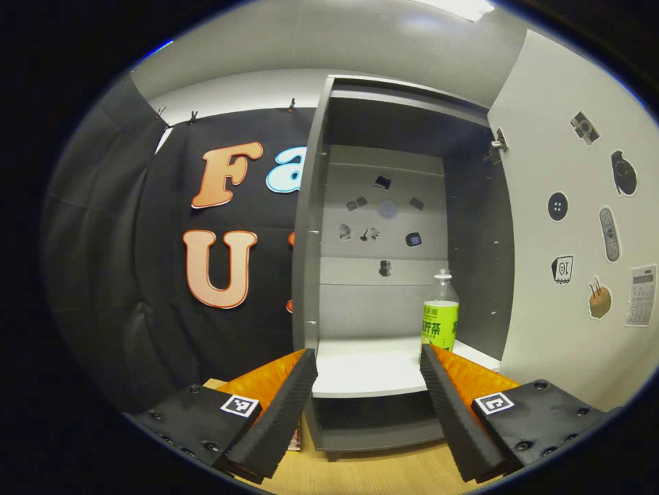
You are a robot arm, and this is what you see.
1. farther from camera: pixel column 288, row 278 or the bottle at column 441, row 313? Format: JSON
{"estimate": "pixel column 288, row 278"}
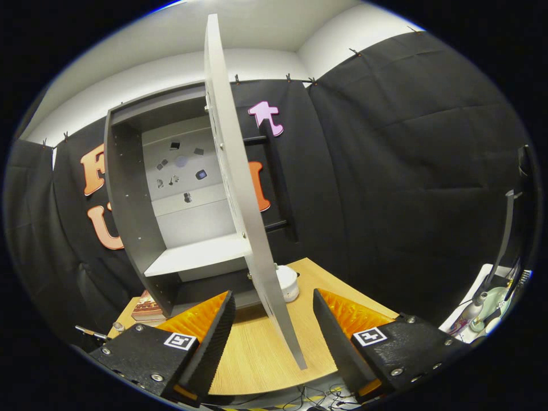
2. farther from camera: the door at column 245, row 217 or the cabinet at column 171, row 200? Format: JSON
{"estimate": "cabinet"}
